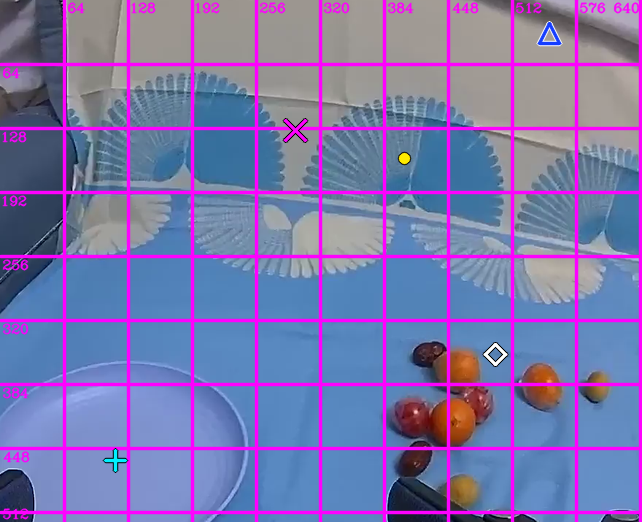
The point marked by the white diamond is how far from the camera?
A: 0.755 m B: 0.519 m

B

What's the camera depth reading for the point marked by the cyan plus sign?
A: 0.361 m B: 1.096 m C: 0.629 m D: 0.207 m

A

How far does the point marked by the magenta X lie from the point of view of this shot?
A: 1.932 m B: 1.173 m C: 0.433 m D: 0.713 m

D

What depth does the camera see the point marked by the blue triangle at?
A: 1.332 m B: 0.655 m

B

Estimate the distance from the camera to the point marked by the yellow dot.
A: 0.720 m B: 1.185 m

A

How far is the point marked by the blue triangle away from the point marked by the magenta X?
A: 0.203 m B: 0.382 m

B

